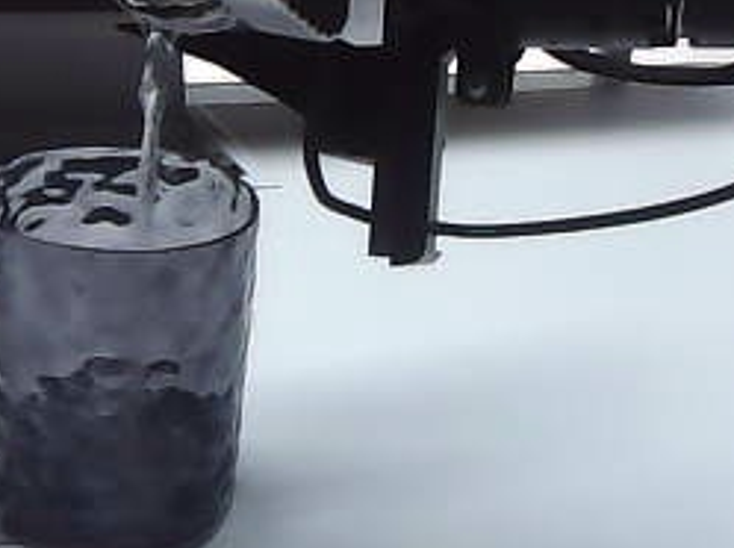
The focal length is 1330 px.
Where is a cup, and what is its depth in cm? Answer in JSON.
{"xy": [113, 346], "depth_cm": 34.7}
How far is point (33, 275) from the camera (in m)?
0.34
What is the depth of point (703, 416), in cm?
49.2
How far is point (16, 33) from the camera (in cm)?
65.7
